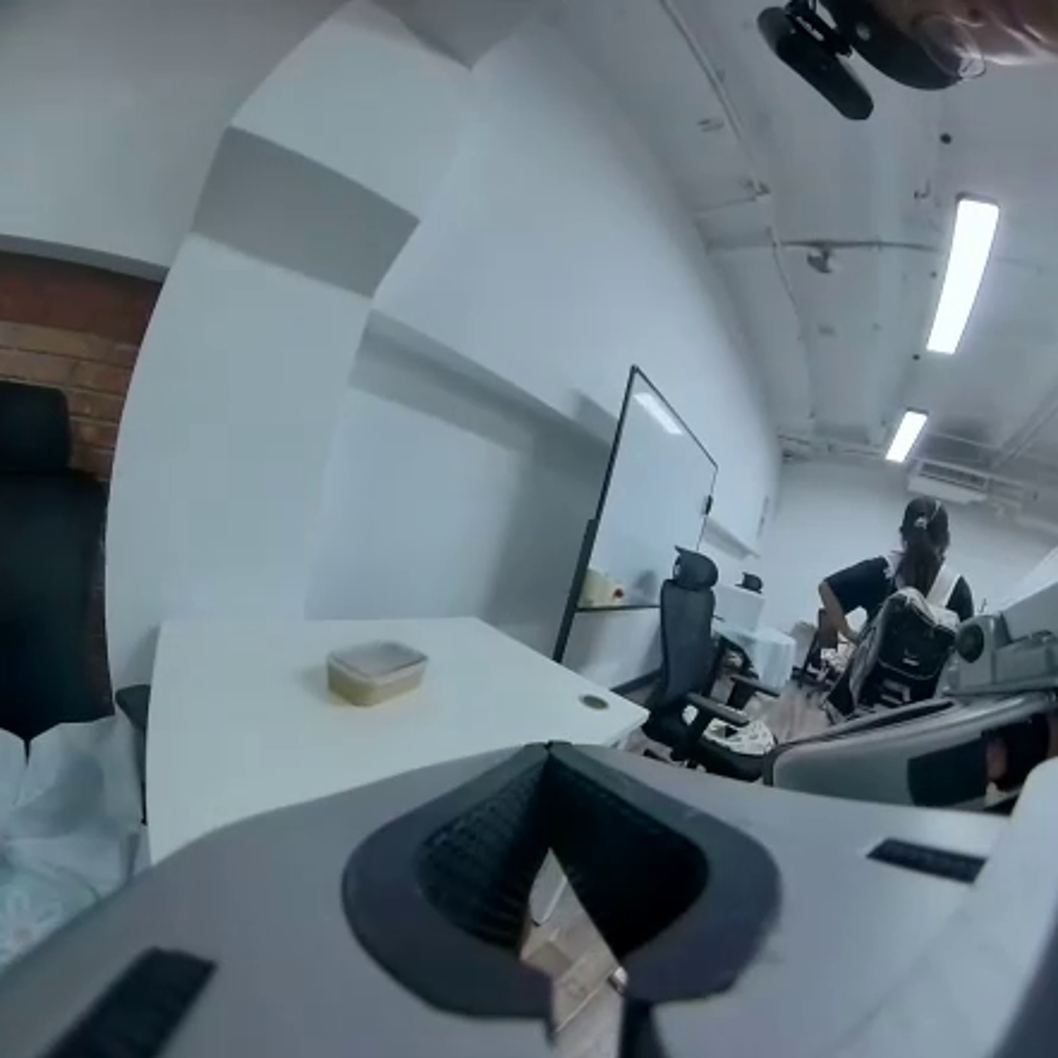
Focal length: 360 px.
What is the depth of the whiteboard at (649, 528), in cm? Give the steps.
Actual size ~ 85.8 cm
Edges: (632, 606), (676, 415)
Size in pixels = sqrt((676 - 632)**2 + (606 - 415)**2) = 196 px
Depth = focal length * actual size / size in pixels = 360 * 85.8 / 196 = 157.6 cm
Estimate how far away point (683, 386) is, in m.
1.790
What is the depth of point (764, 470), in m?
3.792
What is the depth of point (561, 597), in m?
1.664
